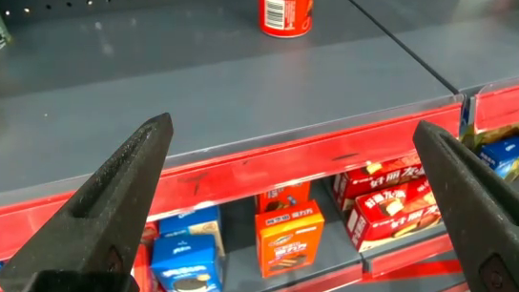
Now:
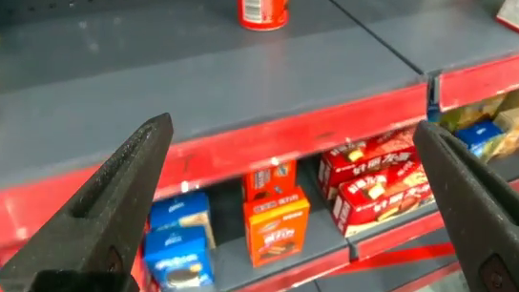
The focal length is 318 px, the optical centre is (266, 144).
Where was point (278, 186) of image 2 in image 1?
[291, 196]
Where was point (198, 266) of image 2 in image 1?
[206, 276]
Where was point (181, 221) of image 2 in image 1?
[191, 229]
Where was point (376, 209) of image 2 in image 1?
[393, 225]
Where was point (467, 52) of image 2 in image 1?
[506, 69]
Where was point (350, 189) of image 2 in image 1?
[367, 203]
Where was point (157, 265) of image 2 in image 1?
[165, 273]
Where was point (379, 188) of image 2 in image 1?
[397, 204]
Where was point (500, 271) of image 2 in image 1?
on the gripper
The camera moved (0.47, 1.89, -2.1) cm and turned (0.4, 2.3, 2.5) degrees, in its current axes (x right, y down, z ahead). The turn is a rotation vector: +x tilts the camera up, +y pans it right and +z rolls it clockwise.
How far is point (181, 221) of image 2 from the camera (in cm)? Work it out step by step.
Same point in image 1: (191, 229)
Lens distortion: small
With the camera's turn undone = (191, 229) rotated by (-0.4, -2.3, -2.5) degrees = (181, 236)
Disparity in y = 236 - 221 = 15 px
Pixels from centre = 236 - 144 = 92 px
Depth = (focal length * move down - pixels from centre * move ahead) / disparity = (318 * 1.89 - 92 * (-2.1)) / 15 = (601.02 - (-193.2)) / 15 = 794.22 / 15 = 52.9 cm
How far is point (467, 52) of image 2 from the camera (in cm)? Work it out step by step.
Same point in image 1: (506, 69)
Lens distortion: small
With the camera's turn undone = (506, 69) rotated by (-0.4, -2.3, -2.5) degrees = (483, 64)
Disparity in x = 483 - 467 = 16 px
Pixels from centre = 483 - 266 = 217 px
Depth = (focal length * move right - pixels from centre * move ahead) / disparity = (318 * 0.47 - 217 * (-2.1)) / 16 = (149.46 - (-455.7)) / 16 = 605.16 / 16 = 37.8 cm
